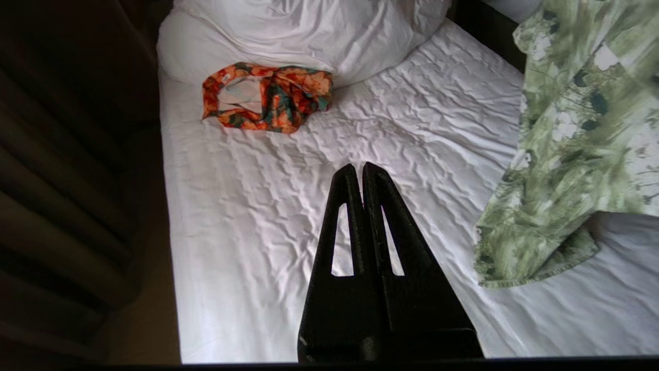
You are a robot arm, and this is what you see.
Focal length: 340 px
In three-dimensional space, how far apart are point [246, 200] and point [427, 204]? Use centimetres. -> approximately 47.5cm
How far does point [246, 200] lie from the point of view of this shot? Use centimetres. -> approximately 90.8cm
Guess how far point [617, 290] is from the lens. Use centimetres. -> approximately 63.2cm
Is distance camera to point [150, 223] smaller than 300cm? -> yep
